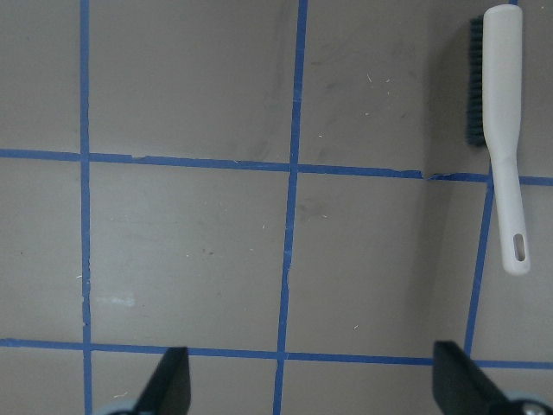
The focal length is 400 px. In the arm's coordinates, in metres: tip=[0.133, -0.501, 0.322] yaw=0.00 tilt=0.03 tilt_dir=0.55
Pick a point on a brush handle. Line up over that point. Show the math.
Brush handle: at (513, 238)
Spot straight below the gripper: (284, 232)
Offset right in the image ≈ 0.229 m
Offset up in the image ≈ 0.000 m
Image right, in the arm's axes = (cos(yaw), sin(yaw)) = (cos(0.00), sin(0.00)) = (1.000, 0.000)
Image up, in the arm's axes = (-sin(yaw), cos(yaw)) = (0.000, 1.000)
Move = offset right · image right + offset up · image up = 0.229 · (1.000, 0.000) + 0.000 · (0.000, 1.000) = (0.229, 0.000) m
Target = tip + move = (0.133, -0.501) + (0.229, 0.000) = (0.362, -0.501) m
Length of the move = √(0.229² + 0.000²) = 0.229 m
Lined up already (within 0.02 m)? 0.229 ≥ 0.02, so no
